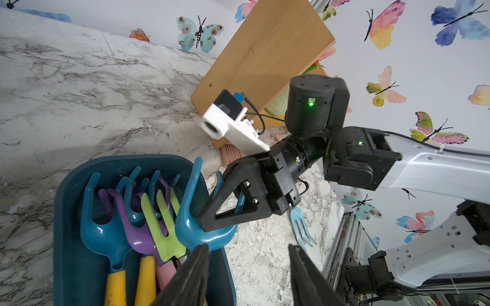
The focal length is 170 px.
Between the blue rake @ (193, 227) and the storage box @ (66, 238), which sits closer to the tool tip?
blue rake
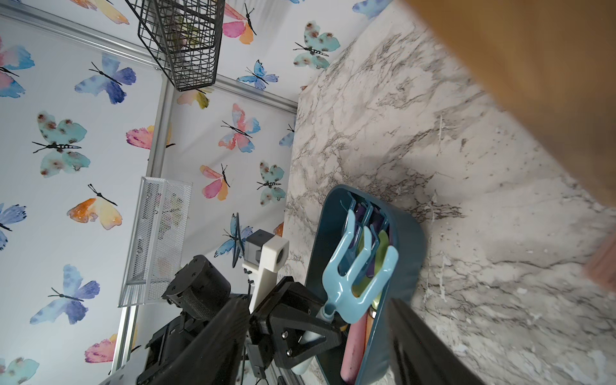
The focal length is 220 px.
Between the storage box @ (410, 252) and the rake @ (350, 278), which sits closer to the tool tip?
rake
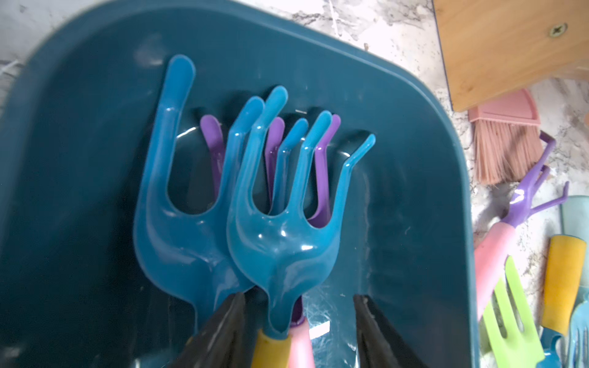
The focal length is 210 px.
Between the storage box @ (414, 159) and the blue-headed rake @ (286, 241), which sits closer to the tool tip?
blue-headed rake
